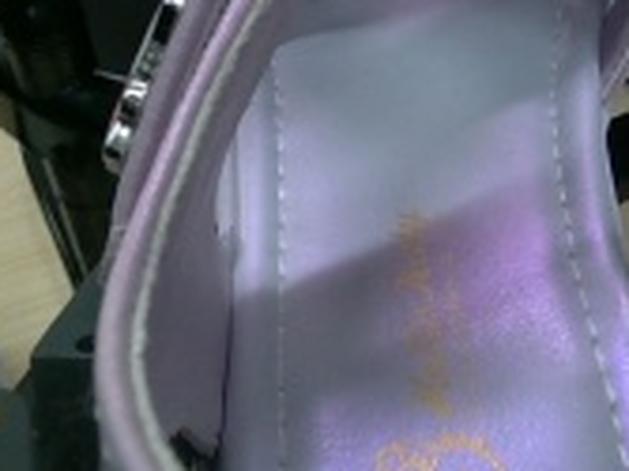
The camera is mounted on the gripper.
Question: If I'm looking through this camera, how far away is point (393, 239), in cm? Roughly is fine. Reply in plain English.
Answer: Point (393, 239) appears at a camera distance of 9 cm.

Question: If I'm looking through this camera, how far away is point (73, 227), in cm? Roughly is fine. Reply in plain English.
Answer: Point (73, 227) appears at a camera distance of 19 cm.

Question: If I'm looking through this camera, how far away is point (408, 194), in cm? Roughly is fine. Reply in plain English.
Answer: Point (408, 194) appears at a camera distance of 9 cm.

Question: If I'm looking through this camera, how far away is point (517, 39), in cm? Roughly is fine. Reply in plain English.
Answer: Point (517, 39) appears at a camera distance of 11 cm.

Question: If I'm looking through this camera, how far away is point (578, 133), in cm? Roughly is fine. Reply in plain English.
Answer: Point (578, 133) appears at a camera distance of 10 cm.

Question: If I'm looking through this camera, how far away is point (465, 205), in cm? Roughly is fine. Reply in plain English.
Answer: Point (465, 205) appears at a camera distance of 9 cm.

